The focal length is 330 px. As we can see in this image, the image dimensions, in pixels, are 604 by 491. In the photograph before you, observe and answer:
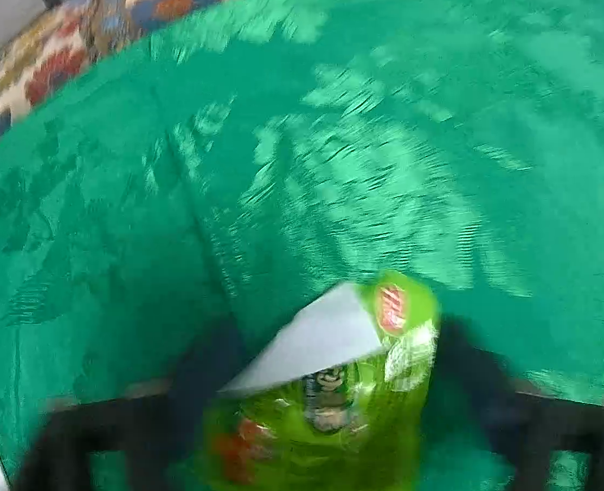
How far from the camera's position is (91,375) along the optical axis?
0.412 ft

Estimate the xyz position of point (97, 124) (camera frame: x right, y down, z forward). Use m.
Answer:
(-0.140, -0.078, 0.184)

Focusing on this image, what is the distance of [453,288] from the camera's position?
12.6cm

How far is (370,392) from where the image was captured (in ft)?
0.34

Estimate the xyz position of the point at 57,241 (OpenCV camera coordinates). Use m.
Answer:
(-0.141, -0.001, 0.154)

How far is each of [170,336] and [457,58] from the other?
0.23 metres

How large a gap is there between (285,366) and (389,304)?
4.1 centimetres

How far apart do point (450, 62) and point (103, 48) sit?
49.4 cm

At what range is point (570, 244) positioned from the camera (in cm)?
12.6

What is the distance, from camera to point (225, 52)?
195 mm

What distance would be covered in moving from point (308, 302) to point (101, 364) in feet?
0.33

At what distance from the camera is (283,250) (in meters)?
0.14

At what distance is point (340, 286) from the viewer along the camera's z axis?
0.412 feet

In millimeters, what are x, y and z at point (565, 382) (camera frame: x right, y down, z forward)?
(113, 63, 103)

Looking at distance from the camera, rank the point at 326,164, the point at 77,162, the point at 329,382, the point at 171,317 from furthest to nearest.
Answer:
the point at 77,162 > the point at 326,164 > the point at 171,317 > the point at 329,382

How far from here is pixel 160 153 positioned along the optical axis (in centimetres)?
16.6

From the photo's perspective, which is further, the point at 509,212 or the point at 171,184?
the point at 171,184

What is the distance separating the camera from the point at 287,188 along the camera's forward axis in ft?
0.49

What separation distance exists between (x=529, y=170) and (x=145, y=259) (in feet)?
0.65

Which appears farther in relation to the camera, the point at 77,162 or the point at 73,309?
the point at 77,162

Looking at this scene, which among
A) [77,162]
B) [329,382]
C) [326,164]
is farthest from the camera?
[77,162]

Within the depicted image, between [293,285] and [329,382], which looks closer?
[329,382]

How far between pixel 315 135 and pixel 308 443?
0.14m
